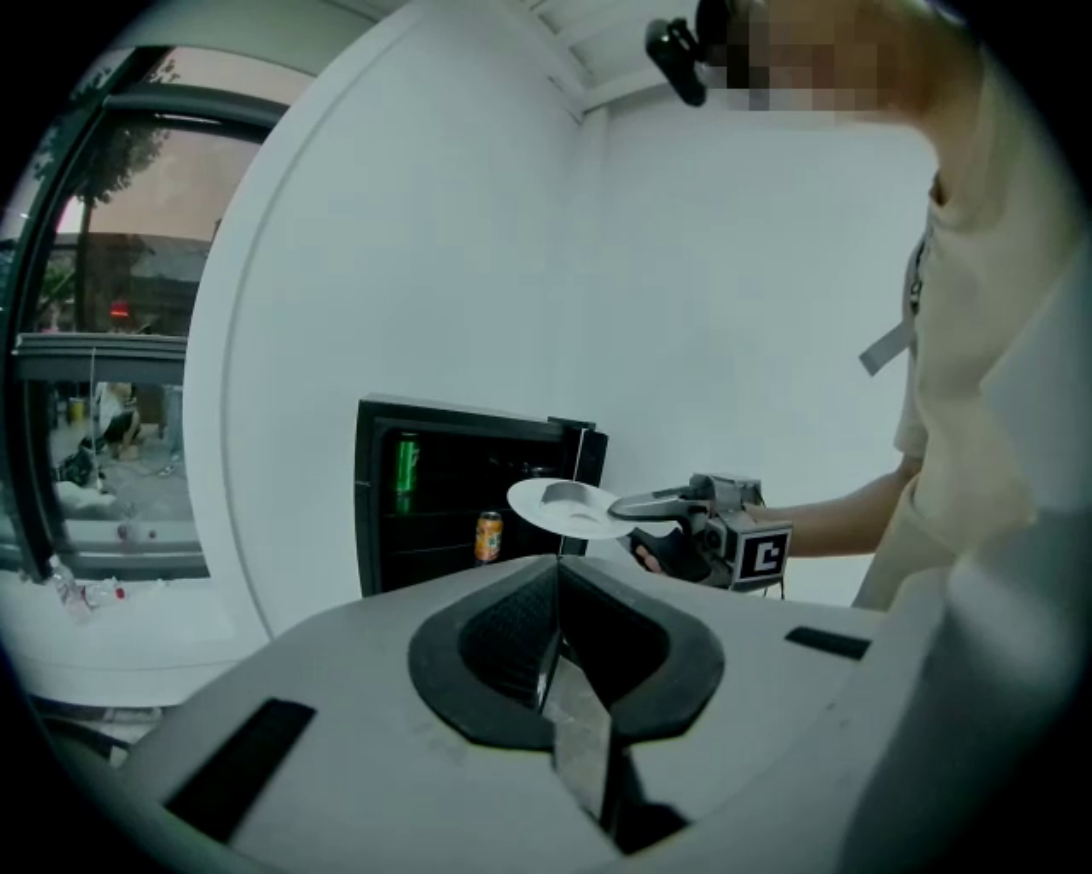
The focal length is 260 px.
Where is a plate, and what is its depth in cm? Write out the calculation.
Pixel: (563, 502)
Opposite edges: (506, 496), (638, 522)
Size in pixels = sqrt((638 - 506)^2 + (522 - 496)^2) = 135 px
Physical size ≈ 15.1 cm
Distance from the camera = focal length * physical size / size in pixels = 260 * 15.1 / 135 = 29.1 cm
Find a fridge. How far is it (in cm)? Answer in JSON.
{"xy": [367, 495], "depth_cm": 29.1}
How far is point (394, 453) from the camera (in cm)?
41.3
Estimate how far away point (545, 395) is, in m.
0.944
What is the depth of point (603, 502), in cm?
30.7
